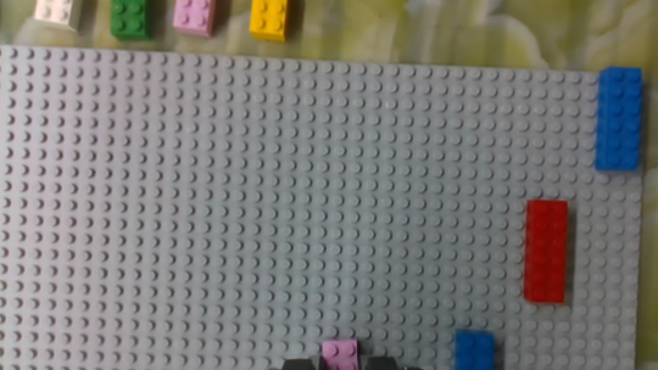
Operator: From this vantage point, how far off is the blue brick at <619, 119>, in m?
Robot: roughly 0.258m
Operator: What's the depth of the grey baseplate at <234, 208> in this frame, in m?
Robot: roughly 0.261m
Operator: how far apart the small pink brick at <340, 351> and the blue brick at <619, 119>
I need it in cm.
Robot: roughly 16.8cm
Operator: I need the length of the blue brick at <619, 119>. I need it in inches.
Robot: roughly 1.9in
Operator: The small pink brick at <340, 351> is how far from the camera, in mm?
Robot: roughly 250mm
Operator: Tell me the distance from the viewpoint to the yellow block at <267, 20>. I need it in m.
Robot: roughly 0.256m
